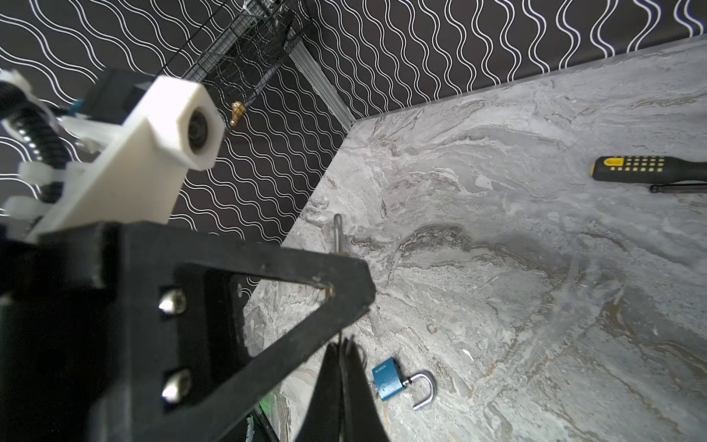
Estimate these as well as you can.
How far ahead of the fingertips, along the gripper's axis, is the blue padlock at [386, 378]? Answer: Roughly 5 in
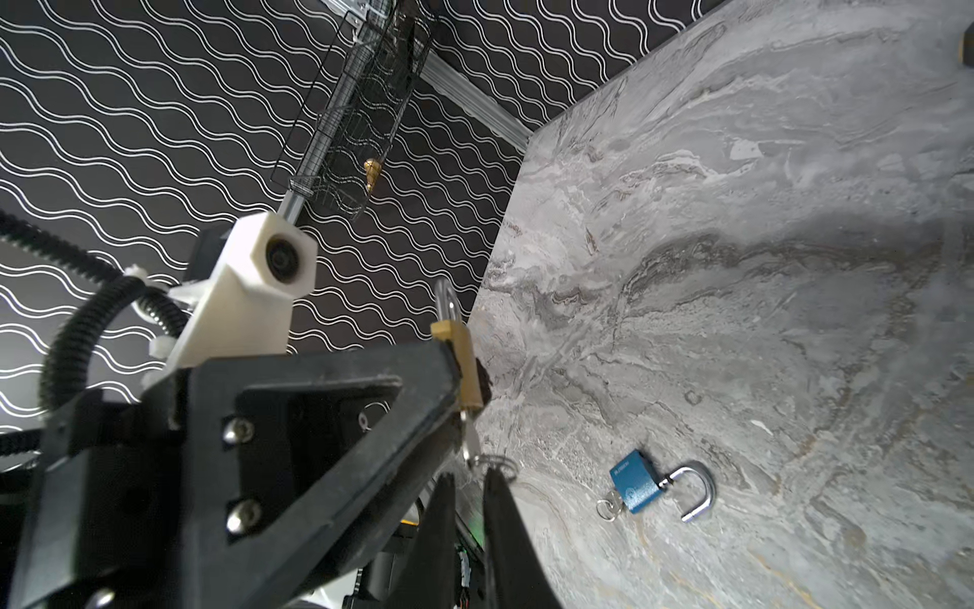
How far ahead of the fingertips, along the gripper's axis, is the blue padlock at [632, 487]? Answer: Roughly 5 in
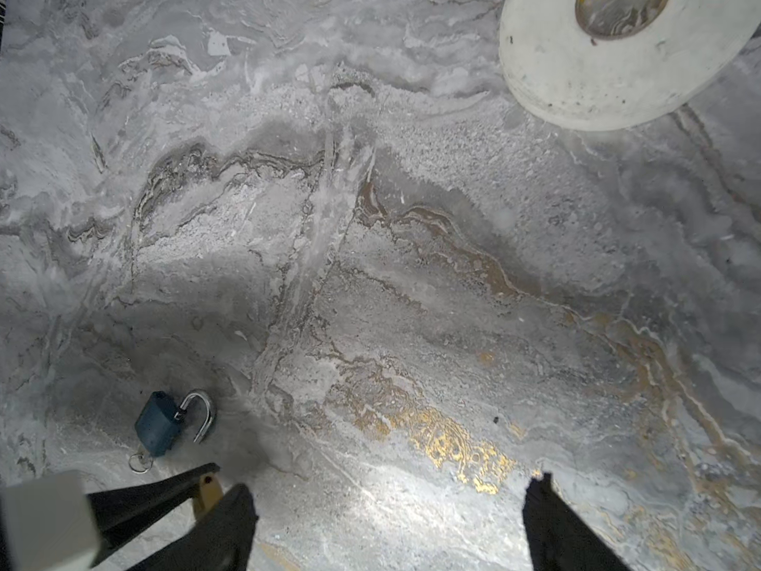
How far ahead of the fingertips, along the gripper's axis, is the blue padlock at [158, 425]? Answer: Roughly 6 in
